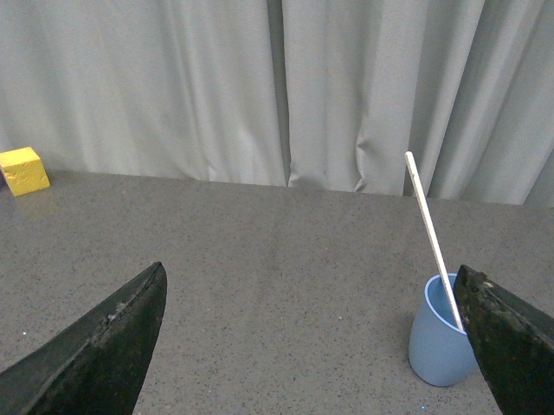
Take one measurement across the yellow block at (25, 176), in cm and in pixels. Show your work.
True size ≈ 8.0 cm
Endpoints: (15, 150), (31, 192)
Apparent size = √((31 - 15)² + (192 - 150)²) = 45 px
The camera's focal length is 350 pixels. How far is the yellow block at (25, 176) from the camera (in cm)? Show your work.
Depth = focal length × true size / apparent size = 350 × 8.0 / 45 = 62.2 cm
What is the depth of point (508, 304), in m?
0.077
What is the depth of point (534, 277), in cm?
52.4
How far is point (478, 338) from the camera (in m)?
0.083
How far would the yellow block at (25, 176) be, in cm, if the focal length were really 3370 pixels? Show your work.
Depth = focal length × true size / apparent size = 3370 × 8.0 / 45 = 599.1 cm
